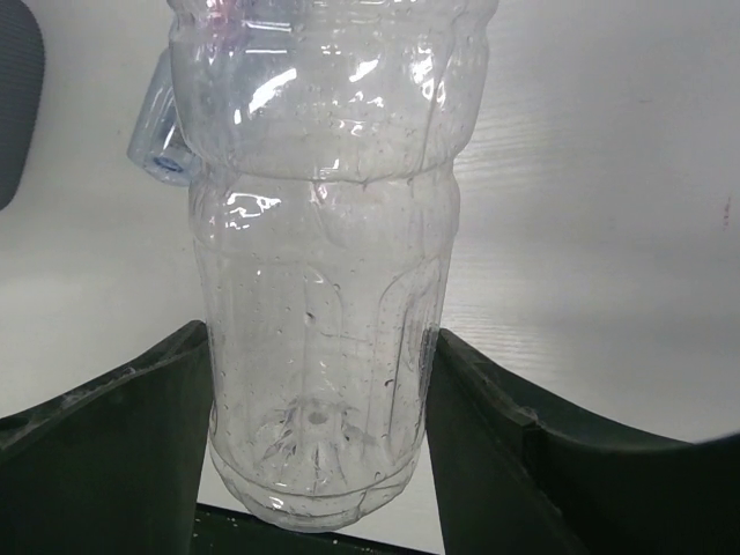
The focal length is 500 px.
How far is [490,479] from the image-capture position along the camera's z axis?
0.090 m

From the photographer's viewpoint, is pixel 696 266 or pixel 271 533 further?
pixel 271 533

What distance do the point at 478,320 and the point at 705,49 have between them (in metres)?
0.173

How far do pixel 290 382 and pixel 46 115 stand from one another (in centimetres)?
40.8

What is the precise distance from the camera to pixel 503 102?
28.1 centimetres

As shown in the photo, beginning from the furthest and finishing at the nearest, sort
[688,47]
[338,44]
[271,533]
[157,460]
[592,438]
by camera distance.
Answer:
1. [271,533]
2. [688,47]
3. [338,44]
4. [157,460]
5. [592,438]

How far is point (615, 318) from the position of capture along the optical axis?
0.277 metres

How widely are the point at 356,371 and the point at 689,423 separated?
0.740 feet

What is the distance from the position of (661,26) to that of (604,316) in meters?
0.146

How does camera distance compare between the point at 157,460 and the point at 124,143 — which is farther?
the point at 124,143

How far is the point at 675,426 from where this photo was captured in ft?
0.899

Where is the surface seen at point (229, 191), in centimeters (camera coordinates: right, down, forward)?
(-3.8, -2.3, 13.0)

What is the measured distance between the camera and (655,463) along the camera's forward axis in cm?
4.6

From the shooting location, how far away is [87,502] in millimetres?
67

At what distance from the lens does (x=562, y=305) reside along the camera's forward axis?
0.285 m

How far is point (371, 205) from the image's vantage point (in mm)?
136

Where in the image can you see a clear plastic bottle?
(320, 231)

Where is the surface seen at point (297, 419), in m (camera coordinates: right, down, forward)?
(-0.019, 0.036, 0.126)
